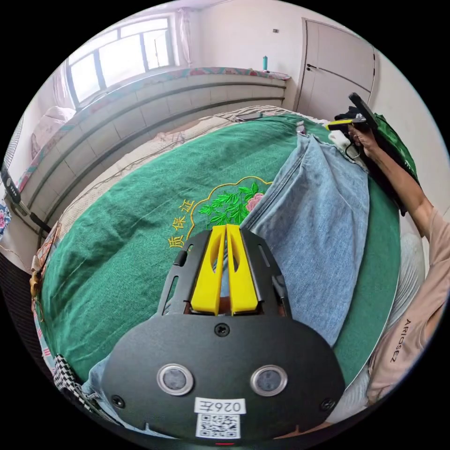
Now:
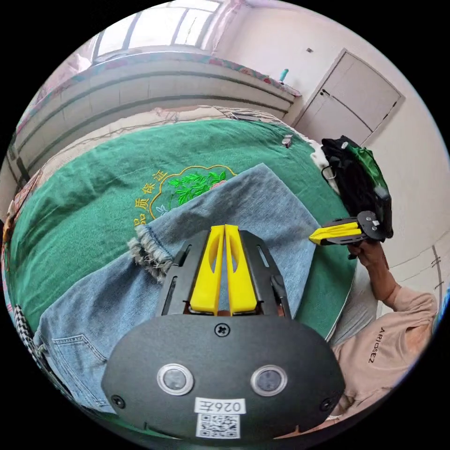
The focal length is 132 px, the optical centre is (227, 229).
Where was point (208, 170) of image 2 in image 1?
[237, 185]
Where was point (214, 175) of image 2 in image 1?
[245, 190]
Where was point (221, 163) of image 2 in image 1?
[248, 174]
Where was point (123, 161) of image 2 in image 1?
[142, 200]
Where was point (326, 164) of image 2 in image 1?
[347, 142]
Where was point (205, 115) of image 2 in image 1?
[210, 127]
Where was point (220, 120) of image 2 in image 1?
[227, 127]
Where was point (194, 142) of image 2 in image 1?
[212, 159]
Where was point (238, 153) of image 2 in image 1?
[261, 157]
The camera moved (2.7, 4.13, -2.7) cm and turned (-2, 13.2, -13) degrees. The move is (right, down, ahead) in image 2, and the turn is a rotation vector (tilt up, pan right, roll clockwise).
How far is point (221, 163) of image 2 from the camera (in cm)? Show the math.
Same point in image 1: (248, 174)
Lens distortion: small
With the camera's turn undone = (248, 174) rotated by (2, -13.2, 13) degrees = (230, 172)
Parallax in x = 230 - 221 = 9 px, too small to triangulate
Estimated depth ~ 33.5 cm
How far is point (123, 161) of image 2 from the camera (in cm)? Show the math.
Same point in image 1: (142, 200)
Lens distortion: too large to triangulate
Estimated depth ~ 24.3 cm
